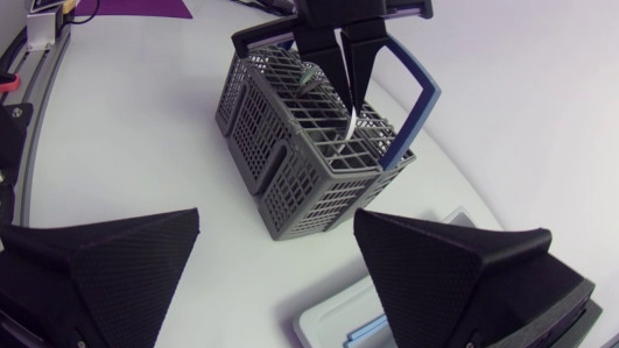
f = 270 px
Operator: Need depth of the blue handle seen at (x=428, y=91) from the camera. I need it in millimeters. Answer in a sentence.
Robot: It's 191 millimetres away.
Operator: Is pixel (x=118, y=16) at a shallower depth than the grey cutlery basket seen at (x=296, y=172)? (Y/N)
Robot: N
Operator: What's the as-the-crow-flies distance from the grey cutlery basket seen at (x=296, y=172) to the blue handle seen at (x=428, y=91), in millimeters? Tell me briefly.
Robot: roughly 131 millimetres
